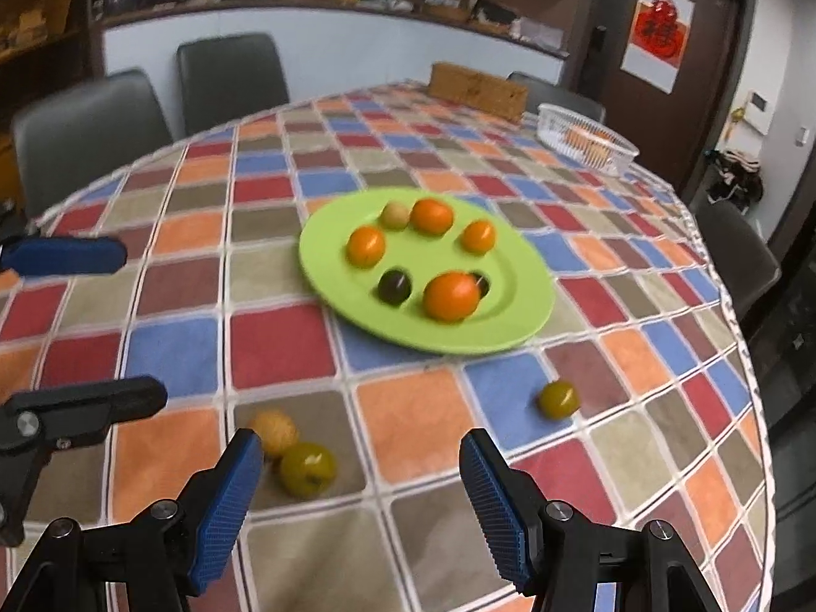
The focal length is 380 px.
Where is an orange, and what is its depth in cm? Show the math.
Pixel: (453, 292)
Opposite edges: (423, 297), (480, 297)
Apparent size = 480 − 423 = 57 px
True size ≈ 4.0 cm
Depth = focal length × true size / apparent size = 380 × 4.0 / 57 = 26.7 cm
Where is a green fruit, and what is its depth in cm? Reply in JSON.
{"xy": [305, 470], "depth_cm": 17.4}
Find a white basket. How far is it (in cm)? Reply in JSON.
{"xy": [566, 132], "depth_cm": 66.5}
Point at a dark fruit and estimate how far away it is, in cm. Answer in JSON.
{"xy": [394, 289], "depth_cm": 26.9}
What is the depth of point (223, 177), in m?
0.418
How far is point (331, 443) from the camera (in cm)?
21.0
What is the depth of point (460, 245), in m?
0.353
